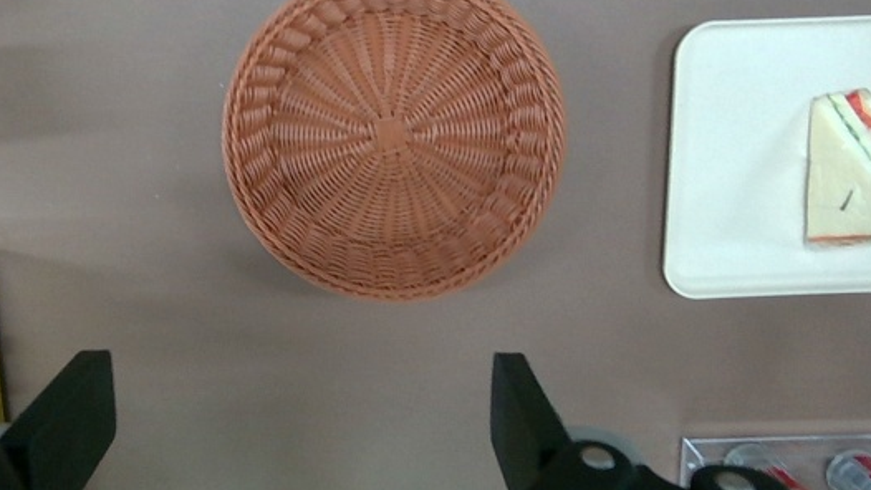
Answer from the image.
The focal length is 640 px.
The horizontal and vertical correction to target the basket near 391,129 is forty-eight millimetres right and five millimetres up.
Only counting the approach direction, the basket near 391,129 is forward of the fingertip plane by four hundred thirty-two millimetres.
